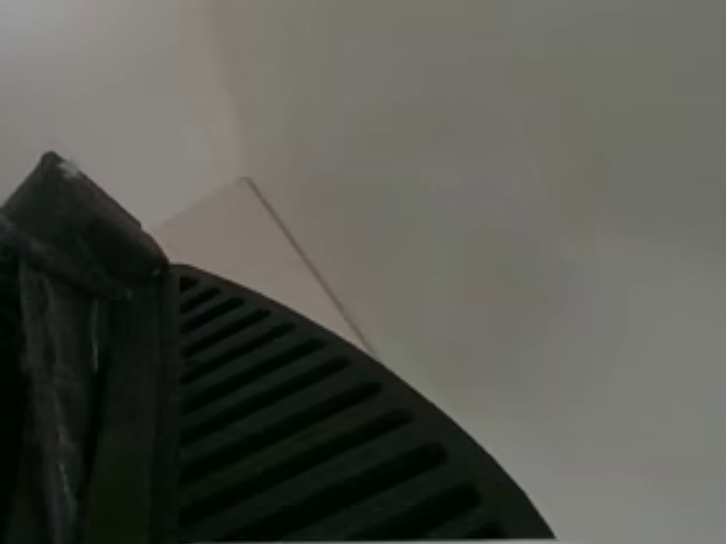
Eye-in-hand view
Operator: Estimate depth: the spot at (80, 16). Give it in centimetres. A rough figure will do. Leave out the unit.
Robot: 41
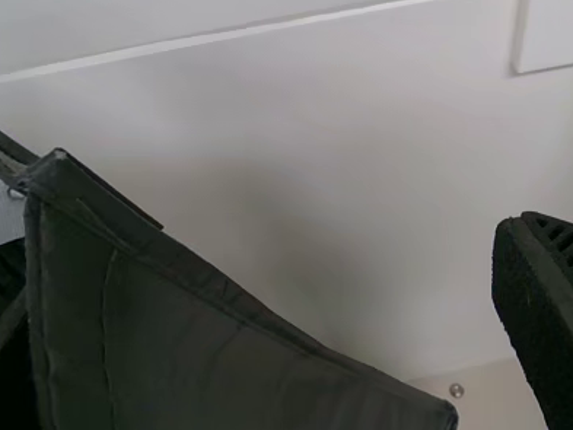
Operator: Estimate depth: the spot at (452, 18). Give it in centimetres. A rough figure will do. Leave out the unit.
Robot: 26
